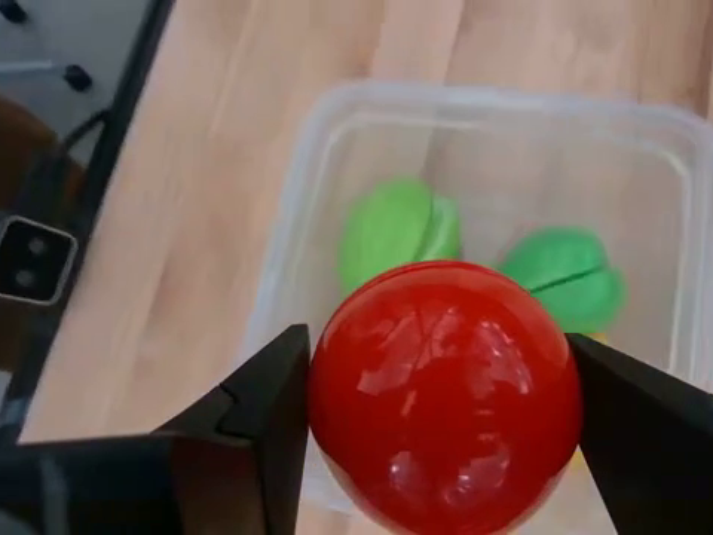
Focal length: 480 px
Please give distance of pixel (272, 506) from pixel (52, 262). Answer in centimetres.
27.2 cm

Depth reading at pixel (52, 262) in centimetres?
28.9 cm

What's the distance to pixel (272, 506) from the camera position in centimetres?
7.3 cm

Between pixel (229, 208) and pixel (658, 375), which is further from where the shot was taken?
pixel (229, 208)

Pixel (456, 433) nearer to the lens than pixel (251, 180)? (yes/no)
yes

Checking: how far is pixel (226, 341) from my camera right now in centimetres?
27.5 cm

